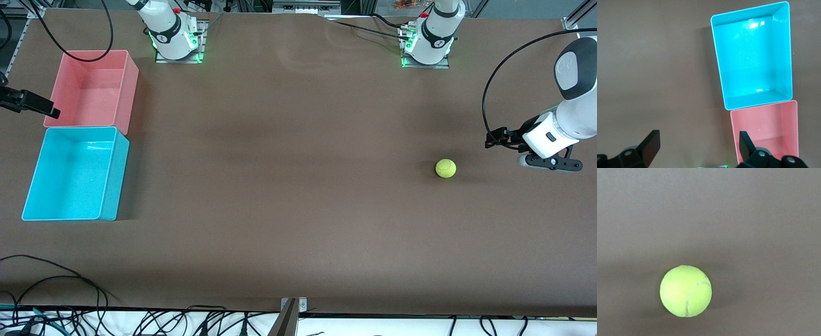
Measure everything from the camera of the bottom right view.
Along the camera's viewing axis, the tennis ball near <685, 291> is 37.0 centimeters out.
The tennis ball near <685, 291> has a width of 6.5 centimeters.
